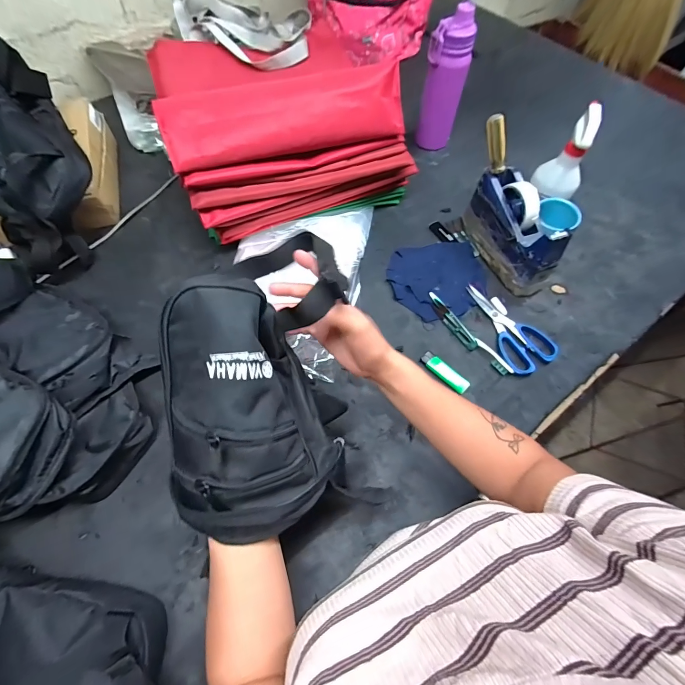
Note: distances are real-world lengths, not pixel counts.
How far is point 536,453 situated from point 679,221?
0.77 meters

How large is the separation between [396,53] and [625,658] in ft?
3.99

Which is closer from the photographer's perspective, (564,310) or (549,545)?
(549,545)

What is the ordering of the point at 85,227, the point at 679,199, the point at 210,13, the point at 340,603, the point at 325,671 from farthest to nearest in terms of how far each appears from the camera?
the point at 679,199 > the point at 210,13 > the point at 85,227 > the point at 340,603 > the point at 325,671

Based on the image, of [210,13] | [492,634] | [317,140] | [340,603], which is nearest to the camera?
[492,634]

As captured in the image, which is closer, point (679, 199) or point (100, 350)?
point (100, 350)

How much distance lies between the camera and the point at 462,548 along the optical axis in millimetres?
242

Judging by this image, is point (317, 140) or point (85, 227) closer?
point (317, 140)

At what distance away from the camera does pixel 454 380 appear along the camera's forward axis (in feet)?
1.62

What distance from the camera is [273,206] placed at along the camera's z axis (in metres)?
0.58

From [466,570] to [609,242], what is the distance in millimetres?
685

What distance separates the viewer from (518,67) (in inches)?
37.00

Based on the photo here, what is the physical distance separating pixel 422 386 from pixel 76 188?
2.008 ft

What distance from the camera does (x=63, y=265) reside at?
573 millimetres

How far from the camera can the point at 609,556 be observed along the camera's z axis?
19.1 cm

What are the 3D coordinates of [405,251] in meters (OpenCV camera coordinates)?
(0.120, -0.174, 0.632)

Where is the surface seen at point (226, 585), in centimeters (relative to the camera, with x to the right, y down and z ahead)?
(-10.2, 21.4, 29.1)

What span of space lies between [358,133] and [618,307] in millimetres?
544

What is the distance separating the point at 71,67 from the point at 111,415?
2.999ft

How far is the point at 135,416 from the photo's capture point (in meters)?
0.44

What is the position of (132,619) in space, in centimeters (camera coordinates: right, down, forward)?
(-21.2, 28.1, 33.5)

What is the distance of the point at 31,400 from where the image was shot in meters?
0.39

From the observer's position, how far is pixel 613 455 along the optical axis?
1171mm
